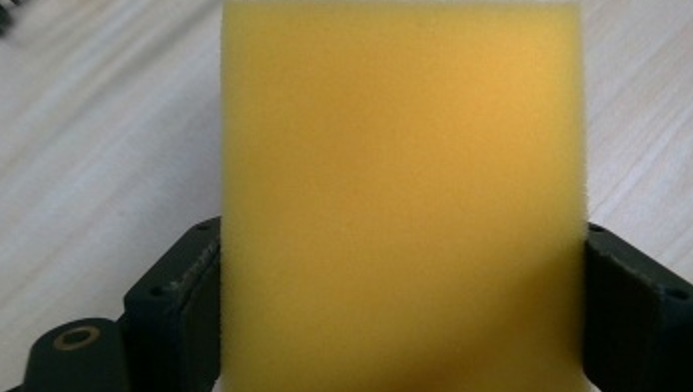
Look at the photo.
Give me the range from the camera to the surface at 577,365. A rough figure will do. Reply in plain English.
From where the picture was taken, the surface at 577,365 is about 8 centimeters away.
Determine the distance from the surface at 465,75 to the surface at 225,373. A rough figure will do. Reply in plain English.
In the real scene, the surface at 465,75 and the surface at 225,373 are separated by 7 centimeters, point to point.
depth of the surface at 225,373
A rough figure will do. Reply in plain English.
The estimated depth of the surface at 225,373 from the camera is 8 centimeters.
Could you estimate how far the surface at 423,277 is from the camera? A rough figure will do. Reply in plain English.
As far as I can tell, the surface at 423,277 is 8 centimeters from the camera.
